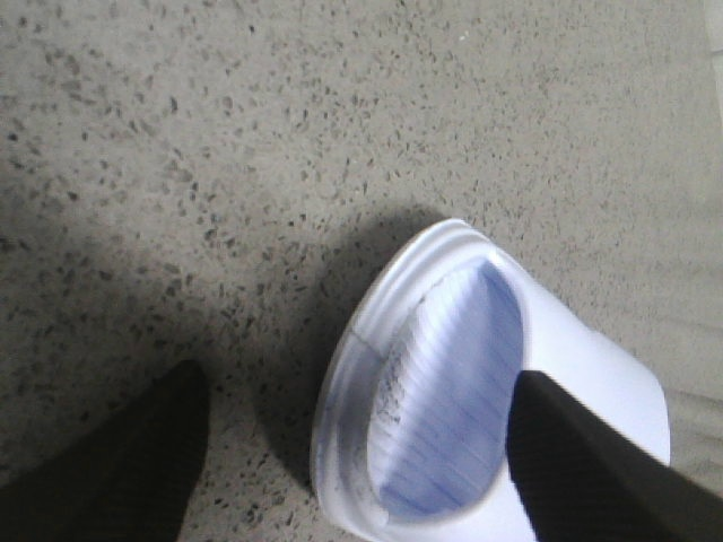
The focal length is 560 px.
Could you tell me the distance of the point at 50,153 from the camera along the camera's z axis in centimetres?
10.3

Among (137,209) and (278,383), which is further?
(278,383)

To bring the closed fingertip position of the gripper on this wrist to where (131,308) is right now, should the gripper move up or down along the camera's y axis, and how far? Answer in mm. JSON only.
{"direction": "up", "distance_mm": 21}

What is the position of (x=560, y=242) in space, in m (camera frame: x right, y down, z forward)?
(0.092, -0.003, 0.258)

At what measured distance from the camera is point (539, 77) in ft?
0.762

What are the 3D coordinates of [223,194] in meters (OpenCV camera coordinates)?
(-0.032, -0.012, 0.129)

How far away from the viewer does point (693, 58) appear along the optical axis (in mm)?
386

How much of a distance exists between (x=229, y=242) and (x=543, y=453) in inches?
3.17

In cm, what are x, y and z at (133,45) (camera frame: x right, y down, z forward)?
(-4.6, -4.1, 11.2)

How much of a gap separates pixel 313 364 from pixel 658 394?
128mm

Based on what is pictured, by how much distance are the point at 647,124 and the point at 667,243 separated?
3.52 inches

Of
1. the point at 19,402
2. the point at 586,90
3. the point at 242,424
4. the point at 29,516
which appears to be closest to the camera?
the point at 29,516

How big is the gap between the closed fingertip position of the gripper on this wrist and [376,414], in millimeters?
22

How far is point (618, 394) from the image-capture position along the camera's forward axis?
18.2 centimetres

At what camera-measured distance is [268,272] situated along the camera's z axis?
14.0 cm

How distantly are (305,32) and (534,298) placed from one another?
3.95 inches

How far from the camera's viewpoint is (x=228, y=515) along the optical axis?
0.450 ft

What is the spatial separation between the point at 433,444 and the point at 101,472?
104 millimetres

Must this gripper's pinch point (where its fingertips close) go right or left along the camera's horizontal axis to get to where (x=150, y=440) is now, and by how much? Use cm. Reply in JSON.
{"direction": "left", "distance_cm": 3.2}

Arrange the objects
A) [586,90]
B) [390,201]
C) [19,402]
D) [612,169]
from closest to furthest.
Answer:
[19,402], [390,201], [586,90], [612,169]

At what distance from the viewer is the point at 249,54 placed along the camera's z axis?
131 millimetres

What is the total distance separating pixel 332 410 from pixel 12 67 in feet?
0.298

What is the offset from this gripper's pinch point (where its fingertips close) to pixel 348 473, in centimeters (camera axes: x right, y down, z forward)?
(-0.3, 1.8, 1.1)

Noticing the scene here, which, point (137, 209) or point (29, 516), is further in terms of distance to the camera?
point (137, 209)

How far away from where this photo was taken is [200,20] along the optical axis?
0.122m

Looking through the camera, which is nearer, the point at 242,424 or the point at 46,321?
the point at 46,321

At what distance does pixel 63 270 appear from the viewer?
0.106 meters
